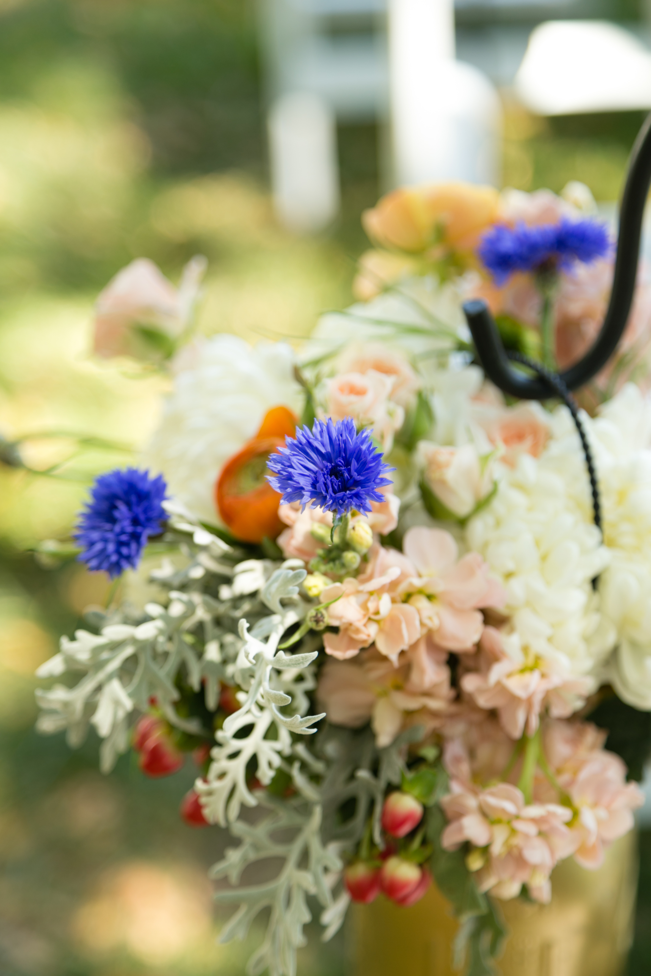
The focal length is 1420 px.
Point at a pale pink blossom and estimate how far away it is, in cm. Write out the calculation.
Location: (504, 834)
Edges: (445, 763), (550, 892)
Apparent size = √((550 − 445)² + (892 − 763)²) = 166 px
True size ≈ 5.8 cm
Depth = focal length × true size ÷ apparent size = 1420 × 5.8 ÷ 166 = 49.6 cm
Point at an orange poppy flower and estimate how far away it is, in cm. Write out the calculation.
Location: (252, 481)
Edges: (239, 538), (274, 407)
Apparent size = √((274 − 239)² + (538 − 407)²) = 136 px
True size ≈ 4.9 cm
Depth = focal length × true size ÷ apparent size = 1420 × 4.9 ÷ 136 = 51.2 cm
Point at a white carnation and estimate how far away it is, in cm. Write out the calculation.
Location: (546, 565)
Edges: (505, 466), (583, 672)
Apparent size = √((583 − 505)² + (672 − 466)²) = 220 px
True size ≈ 7.9 cm
Depth = focal length × true size ÷ apparent size = 1420 × 7.9 ÷ 220 = 51.0 cm
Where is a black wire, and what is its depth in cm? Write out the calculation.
Location: (575, 418)
Edges: (520, 353), (602, 533)
Apparent size = √((602 − 520)² + (533 − 353)²) = 198 px
True size ≈ 7.3 cm
Depth = focal length × true size ÷ apparent size = 1420 × 7.3 ÷ 198 = 52.4 cm
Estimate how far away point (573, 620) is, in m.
0.51
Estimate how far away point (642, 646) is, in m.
0.51
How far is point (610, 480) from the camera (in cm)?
52.2
